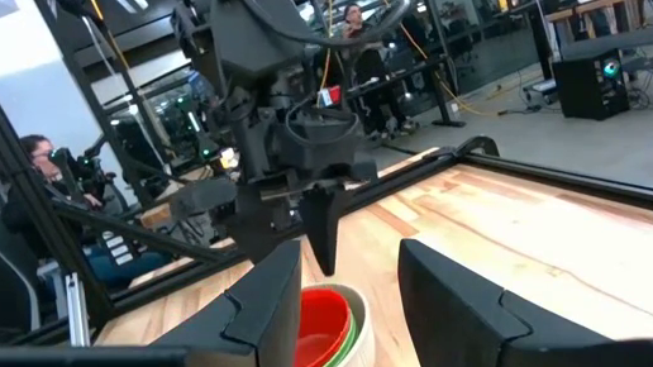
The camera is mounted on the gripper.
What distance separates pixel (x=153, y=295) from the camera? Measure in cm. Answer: 74.4 cm.
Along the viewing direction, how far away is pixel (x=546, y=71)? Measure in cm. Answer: 387.5 cm.
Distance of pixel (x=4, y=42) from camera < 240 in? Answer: Yep.
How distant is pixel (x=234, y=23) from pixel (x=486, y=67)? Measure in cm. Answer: 458.1 cm.
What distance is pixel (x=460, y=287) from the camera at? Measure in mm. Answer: 77 mm.
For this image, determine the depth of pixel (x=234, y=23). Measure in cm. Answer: 28.4 cm.
